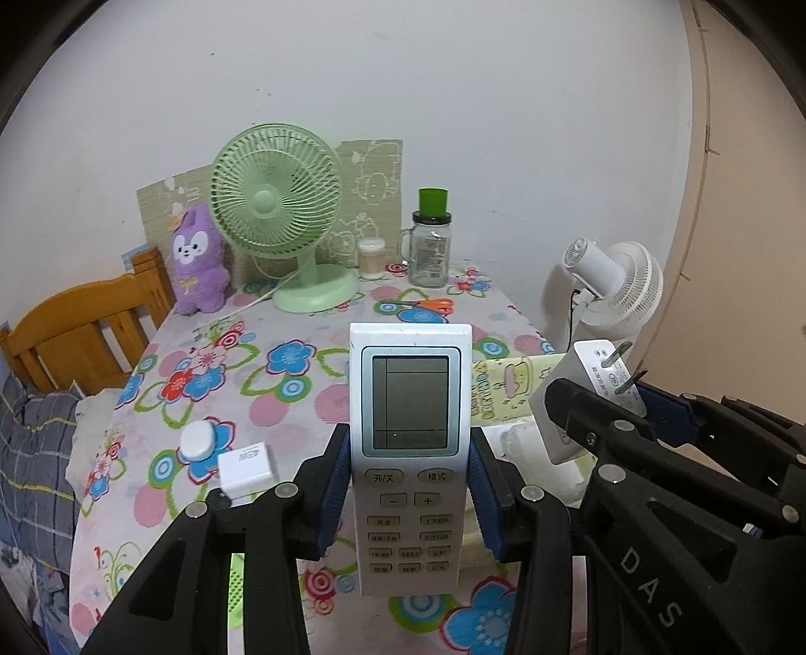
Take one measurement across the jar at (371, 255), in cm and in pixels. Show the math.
Real span ≈ 8.5 cm
Edge pixels: (371, 237), (372, 279)
Span in pixels = √((372 − 371)² + (279 − 237)²) = 42 px
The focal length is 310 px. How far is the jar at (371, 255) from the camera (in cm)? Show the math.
Distance from the camera = focal length × real span / span in pixels = 310 × 8.5 / 42 = 62.7 cm
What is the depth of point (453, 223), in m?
0.665
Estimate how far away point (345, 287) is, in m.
0.552
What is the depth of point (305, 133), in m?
0.315
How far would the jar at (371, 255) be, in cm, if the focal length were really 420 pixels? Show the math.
Distance from the camera = focal length × real span / span in pixels = 420 × 8.5 / 42 = 85.0 cm
